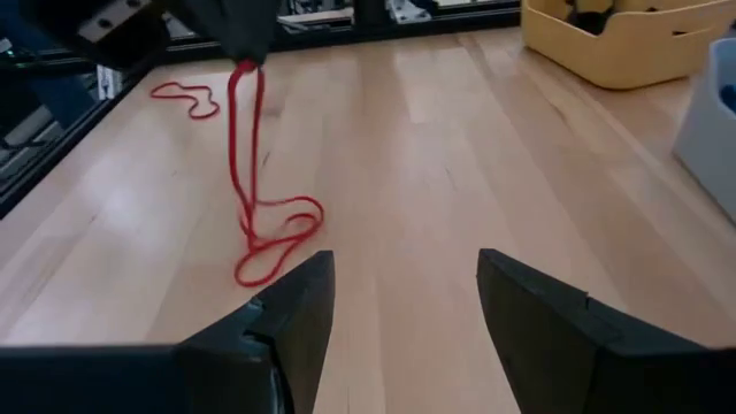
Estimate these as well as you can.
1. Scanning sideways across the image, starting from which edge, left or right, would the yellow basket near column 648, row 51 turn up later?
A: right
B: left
B
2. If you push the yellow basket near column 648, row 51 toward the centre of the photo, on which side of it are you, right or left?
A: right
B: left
A
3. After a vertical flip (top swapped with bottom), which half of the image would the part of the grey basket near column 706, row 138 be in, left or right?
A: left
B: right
B
